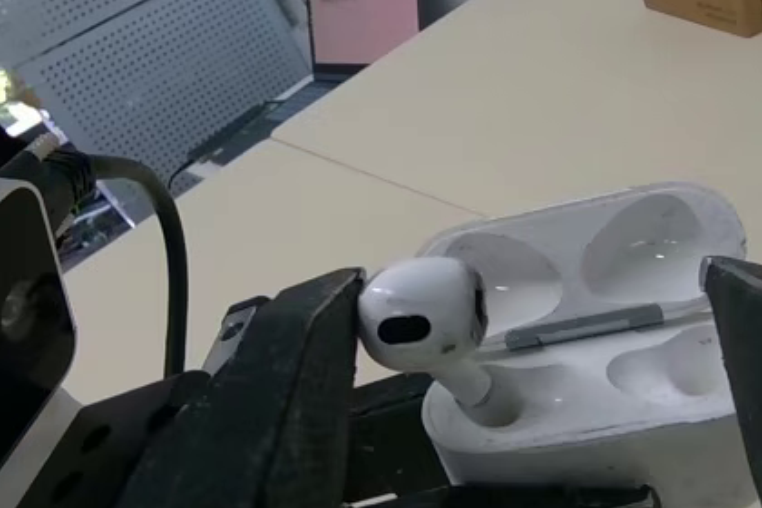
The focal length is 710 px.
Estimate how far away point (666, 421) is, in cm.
9.5
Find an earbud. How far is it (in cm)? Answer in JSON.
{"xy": [421, 320], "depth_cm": 9.5}
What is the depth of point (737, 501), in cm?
10.8
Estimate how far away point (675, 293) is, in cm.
10.6
